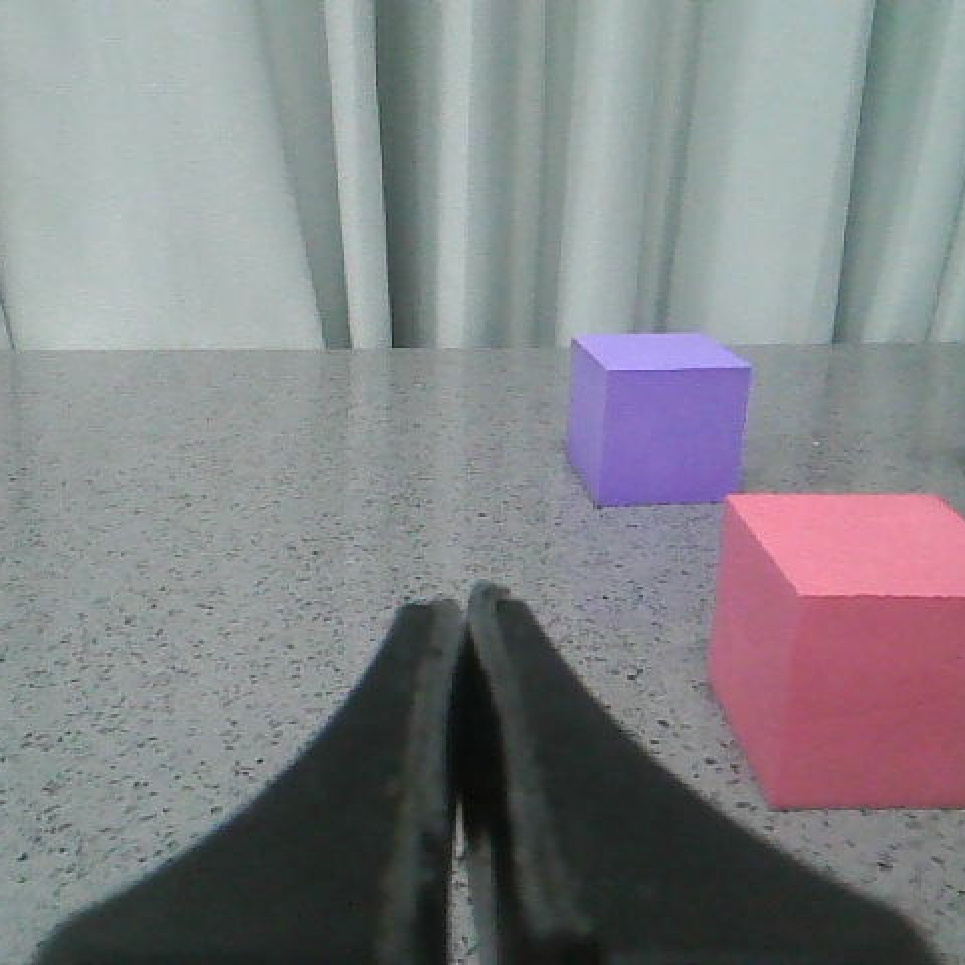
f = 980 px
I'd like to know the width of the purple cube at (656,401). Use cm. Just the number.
7.8
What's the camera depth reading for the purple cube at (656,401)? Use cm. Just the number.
39.9
